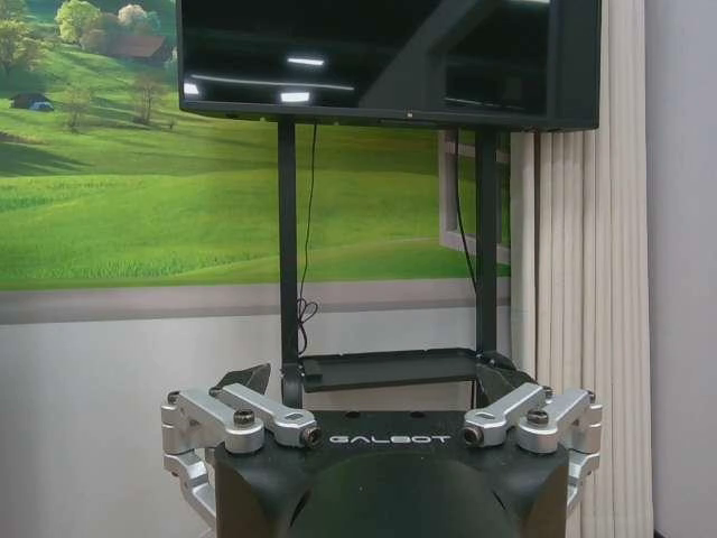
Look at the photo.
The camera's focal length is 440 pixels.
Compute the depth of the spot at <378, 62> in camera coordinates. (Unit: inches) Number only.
37.2

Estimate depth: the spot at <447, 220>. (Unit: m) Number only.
1.241

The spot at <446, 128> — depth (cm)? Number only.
104.5

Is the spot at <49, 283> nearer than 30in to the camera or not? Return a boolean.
False

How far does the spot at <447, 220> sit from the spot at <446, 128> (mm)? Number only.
281

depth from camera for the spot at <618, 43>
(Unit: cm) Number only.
114.5

